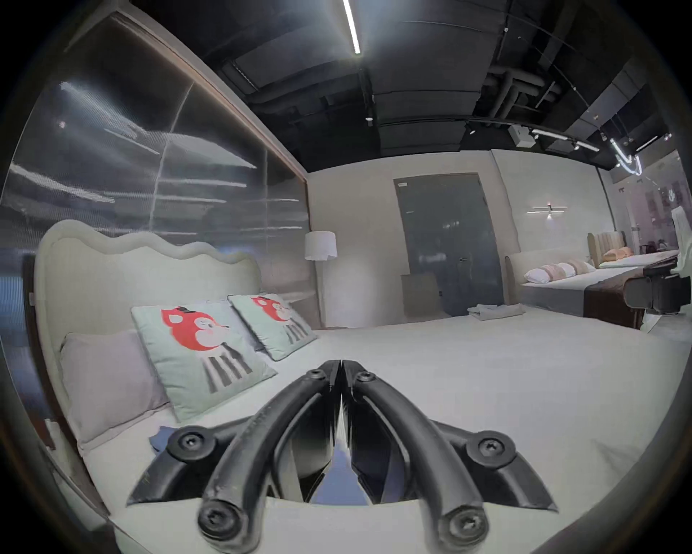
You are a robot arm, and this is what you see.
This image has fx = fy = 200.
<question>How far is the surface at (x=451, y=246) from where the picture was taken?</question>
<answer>approximately 2722 mm</answer>
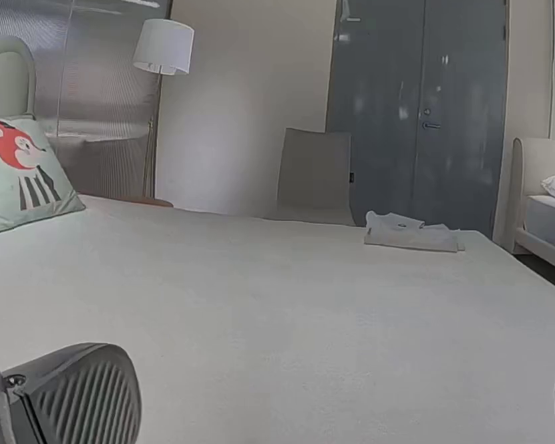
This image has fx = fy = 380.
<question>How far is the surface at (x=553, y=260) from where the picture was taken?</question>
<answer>approximately 2005 mm</answer>
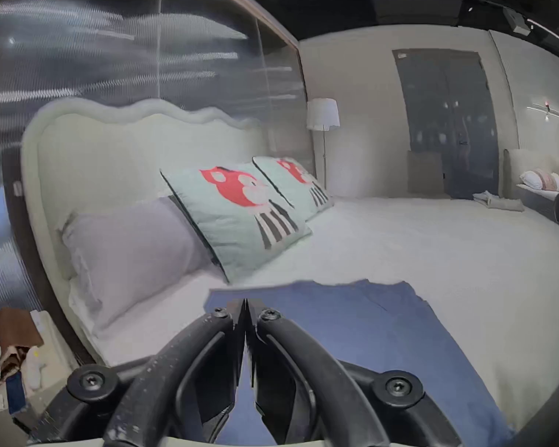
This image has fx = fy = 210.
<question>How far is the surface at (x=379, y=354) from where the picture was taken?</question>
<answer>approximately 257 mm</answer>
